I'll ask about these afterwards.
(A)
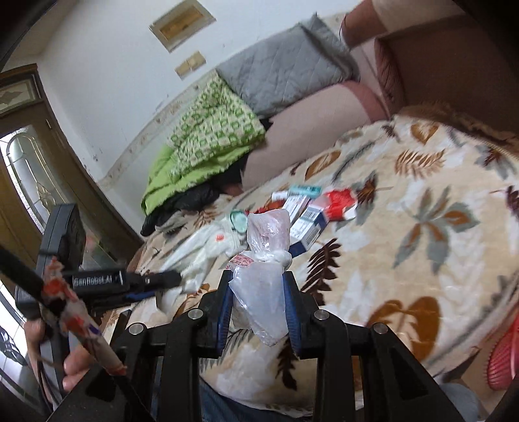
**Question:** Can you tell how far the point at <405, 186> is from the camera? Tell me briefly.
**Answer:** Depth: 29.2 cm.

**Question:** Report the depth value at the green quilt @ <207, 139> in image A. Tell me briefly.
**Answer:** 74.8 cm from the camera.

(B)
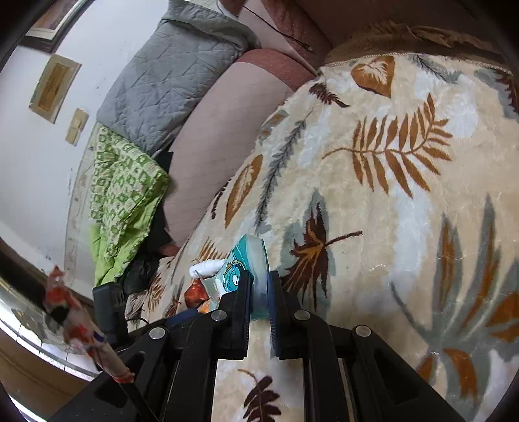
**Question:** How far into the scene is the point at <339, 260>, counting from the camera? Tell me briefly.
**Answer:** I'd say 16.5 cm.

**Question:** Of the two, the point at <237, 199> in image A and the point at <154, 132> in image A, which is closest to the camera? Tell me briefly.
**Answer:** I'd say the point at <237, 199> in image A.

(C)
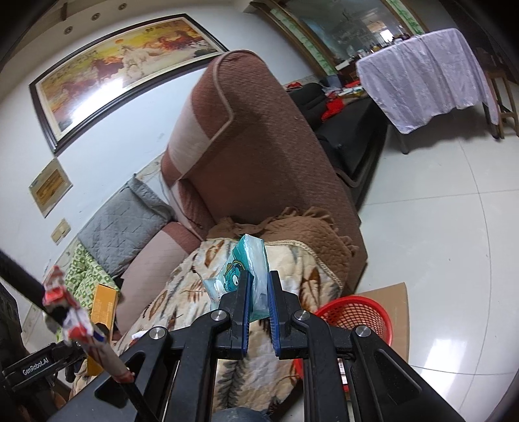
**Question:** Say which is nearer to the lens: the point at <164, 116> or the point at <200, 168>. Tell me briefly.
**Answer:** The point at <200, 168> is nearer.

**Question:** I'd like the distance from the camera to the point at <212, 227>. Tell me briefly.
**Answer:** Depth: 103.3 cm.

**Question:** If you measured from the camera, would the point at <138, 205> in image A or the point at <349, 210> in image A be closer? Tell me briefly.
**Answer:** Going with the point at <349, 210> in image A.

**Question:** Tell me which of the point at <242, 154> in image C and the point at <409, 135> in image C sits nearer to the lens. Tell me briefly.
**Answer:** The point at <242, 154> in image C is closer to the camera.

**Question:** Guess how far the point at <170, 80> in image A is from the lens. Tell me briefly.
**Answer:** It's 81.3 cm away.

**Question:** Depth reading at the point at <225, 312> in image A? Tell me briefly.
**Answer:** Its depth is about 8.6 cm.

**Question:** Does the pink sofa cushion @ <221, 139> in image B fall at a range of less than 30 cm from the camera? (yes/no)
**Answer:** no

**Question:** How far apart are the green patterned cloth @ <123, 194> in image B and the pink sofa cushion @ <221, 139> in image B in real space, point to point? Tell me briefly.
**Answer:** It's about 35.5 cm.

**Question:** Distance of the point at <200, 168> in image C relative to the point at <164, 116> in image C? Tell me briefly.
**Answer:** roughly 85.0 cm

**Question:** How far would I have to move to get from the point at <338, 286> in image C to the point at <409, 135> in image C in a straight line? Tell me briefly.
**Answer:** approx 166.3 cm

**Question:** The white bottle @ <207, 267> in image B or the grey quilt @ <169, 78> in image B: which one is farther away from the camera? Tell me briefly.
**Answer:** The grey quilt is more distant.

